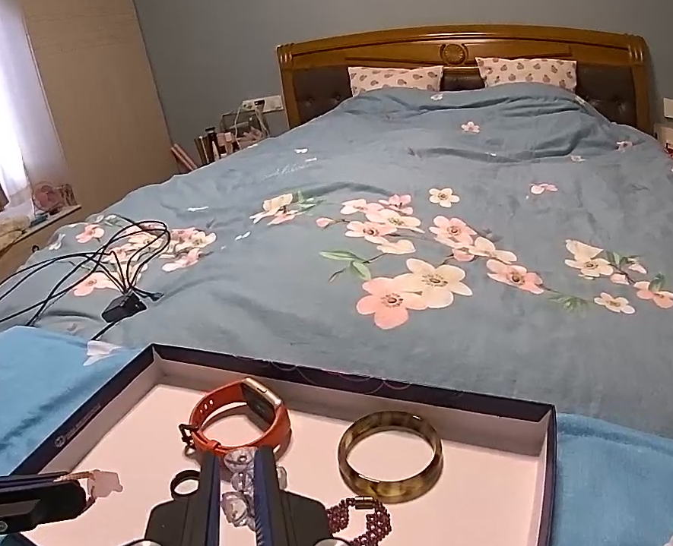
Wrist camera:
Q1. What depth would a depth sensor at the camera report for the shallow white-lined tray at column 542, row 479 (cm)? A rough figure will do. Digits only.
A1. 22

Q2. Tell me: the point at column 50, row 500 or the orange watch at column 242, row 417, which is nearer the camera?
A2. point at column 50, row 500

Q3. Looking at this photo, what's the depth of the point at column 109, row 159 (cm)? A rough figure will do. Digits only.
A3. 244

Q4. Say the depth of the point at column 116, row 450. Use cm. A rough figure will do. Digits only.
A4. 28

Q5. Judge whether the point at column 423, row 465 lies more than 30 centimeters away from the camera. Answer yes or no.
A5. No

